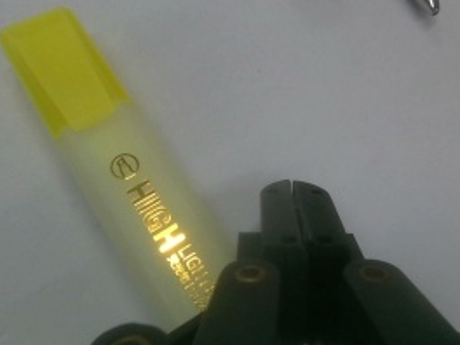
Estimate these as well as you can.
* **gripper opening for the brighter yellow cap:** 0.9 inches
